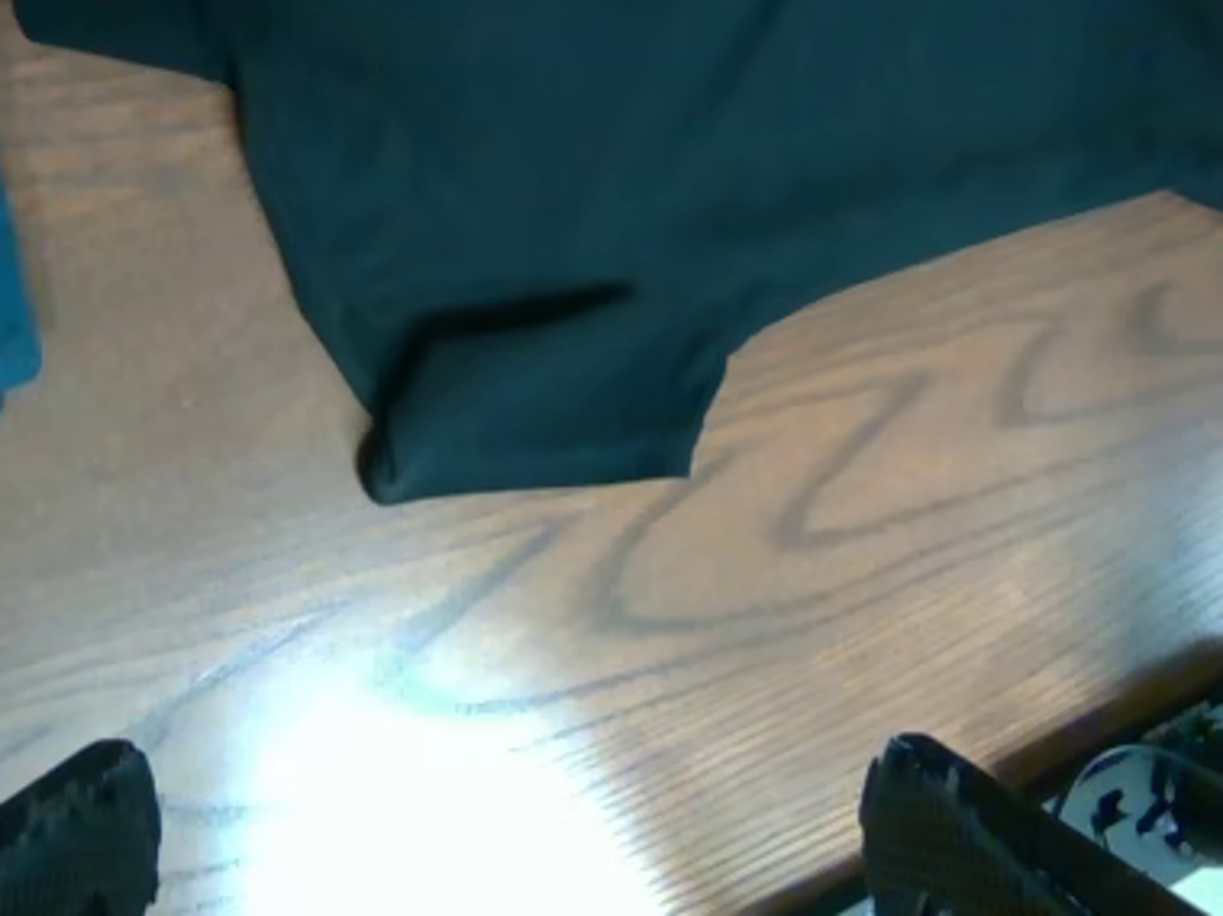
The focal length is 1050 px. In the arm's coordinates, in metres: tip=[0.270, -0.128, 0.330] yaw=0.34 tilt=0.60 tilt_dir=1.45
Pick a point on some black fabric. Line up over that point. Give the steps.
Black fabric: pixel (659, 79)
Spot straight below the gripper: (263, 559)
Gap right in the image: about 0.168 m
Gap up in the image: about 0.216 m
Image right, in the arm's axes = (cos(yaw), sin(yaw)) = (cos(0.34), sin(0.34)) = (0.943, 0.333)
Image up, in the arm's axes = (-sin(yaw), cos(yaw)) = (-0.333, 0.943)
Move = gap right * image right + gap up * image up = 0.168 * (0.943, 0.333) + 0.216 * (-0.333, 0.943) = (0.086, 0.260) m
New position = tip + move = (0.270, -0.128) + (0.086, 0.260) = (0.356, 0.132) m
Length of the move = sqrt(0.086^2 + 0.260^2) = 0.274 m
Lined up before the move (within 0.02 m)? 0.274 >= 0.02, so no
